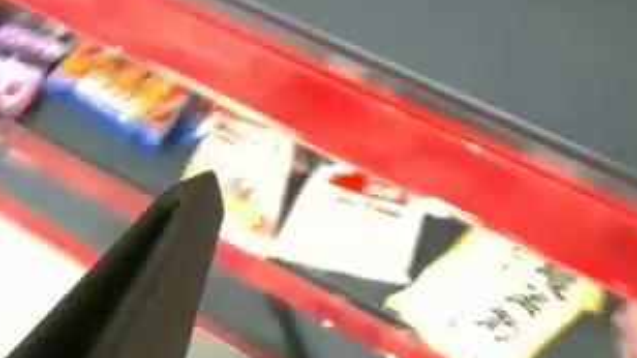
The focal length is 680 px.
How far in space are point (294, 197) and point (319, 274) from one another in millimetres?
86

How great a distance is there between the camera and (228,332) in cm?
115.6

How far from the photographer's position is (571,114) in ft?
0.82

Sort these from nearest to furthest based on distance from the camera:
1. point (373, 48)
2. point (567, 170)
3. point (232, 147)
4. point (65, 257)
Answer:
point (567, 170)
point (373, 48)
point (232, 147)
point (65, 257)

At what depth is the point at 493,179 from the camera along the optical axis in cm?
25.3

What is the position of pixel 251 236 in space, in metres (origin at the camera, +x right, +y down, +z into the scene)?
(-0.067, 0.061, 0.717)

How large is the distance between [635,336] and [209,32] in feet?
1.55

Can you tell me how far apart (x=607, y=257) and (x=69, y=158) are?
0.69 m

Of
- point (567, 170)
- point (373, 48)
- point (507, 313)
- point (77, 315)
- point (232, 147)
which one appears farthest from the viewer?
point (232, 147)

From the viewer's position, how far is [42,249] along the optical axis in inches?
55.12

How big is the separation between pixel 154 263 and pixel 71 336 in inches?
0.62

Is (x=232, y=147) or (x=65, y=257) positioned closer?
(x=232, y=147)

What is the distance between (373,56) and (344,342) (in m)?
0.87

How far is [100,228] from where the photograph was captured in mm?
1306

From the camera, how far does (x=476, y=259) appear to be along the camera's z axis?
654 millimetres

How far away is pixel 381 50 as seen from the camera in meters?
0.28

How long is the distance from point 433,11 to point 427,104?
46mm

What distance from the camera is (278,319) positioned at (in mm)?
1119

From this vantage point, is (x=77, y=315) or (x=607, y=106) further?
(x=607, y=106)

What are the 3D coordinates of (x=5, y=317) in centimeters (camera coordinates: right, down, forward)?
(-57.9, 26.3, 136.3)

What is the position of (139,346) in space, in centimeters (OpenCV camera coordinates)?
(-2.3, 2.2, 9.3)

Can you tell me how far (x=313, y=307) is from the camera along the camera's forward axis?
716 millimetres

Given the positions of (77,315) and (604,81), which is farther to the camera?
(604,81)
